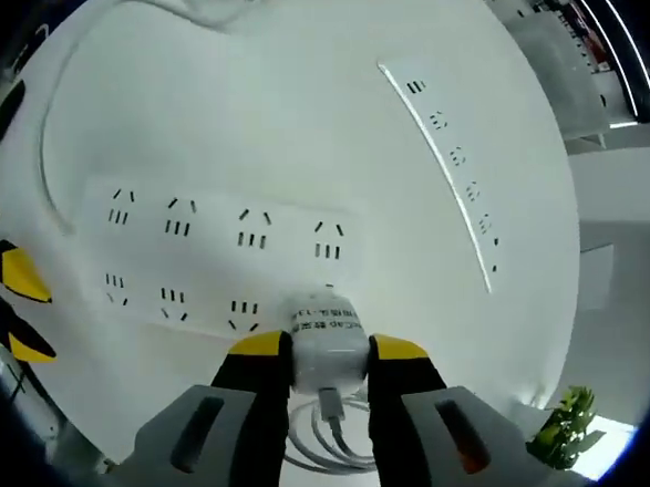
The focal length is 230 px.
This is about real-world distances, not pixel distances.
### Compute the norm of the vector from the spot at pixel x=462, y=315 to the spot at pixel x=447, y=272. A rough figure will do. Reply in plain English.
The distance of the spot at pixel x=462, y=315 from the spot at pixel x=447, y=272 is about 65 millimeters.

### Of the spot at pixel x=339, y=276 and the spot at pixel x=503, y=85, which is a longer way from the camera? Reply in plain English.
Of the spot at pixel x=339, y=276 and the spot at pixel x=503, y=85, the more remote from the camera is the spot at pixel x=503, y=85.

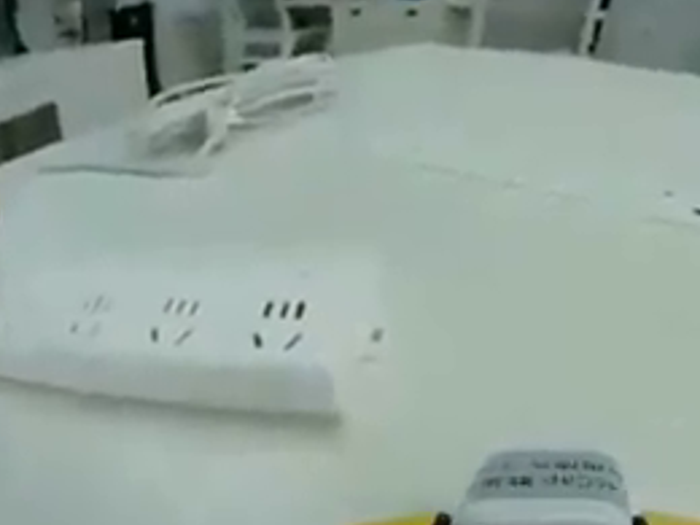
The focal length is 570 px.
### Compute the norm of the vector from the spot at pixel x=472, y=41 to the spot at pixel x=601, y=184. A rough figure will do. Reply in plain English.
The distance of the spot at pixel x=472, y=41 from the spot at pixel x=601, y=184 is about 1520 millimeters.

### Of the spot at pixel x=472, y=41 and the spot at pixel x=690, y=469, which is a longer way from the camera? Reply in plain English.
Of the spot at pixel x=472, y=41 and the spot at pixel x=690, y=469, the more remote from the camera is the spot at pixel x=472, y=41.

